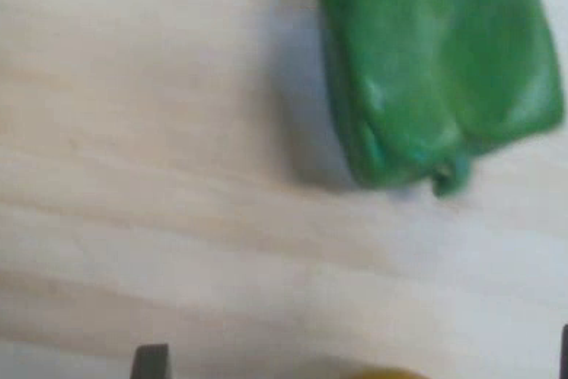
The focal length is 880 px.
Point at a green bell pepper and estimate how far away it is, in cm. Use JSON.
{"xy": [440, 51], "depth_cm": 25.2}
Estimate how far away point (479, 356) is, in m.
0.32
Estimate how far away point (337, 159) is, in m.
0.31
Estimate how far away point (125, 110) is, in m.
0.31
